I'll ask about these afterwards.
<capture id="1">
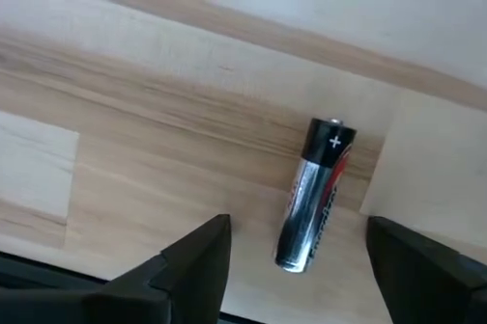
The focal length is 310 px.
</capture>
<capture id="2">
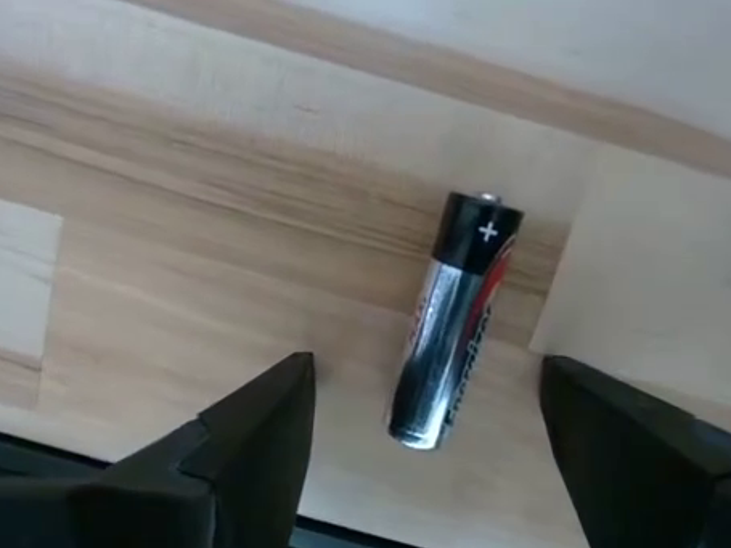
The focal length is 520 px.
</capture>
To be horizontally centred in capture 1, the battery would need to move left.
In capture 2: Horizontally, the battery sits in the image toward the right.
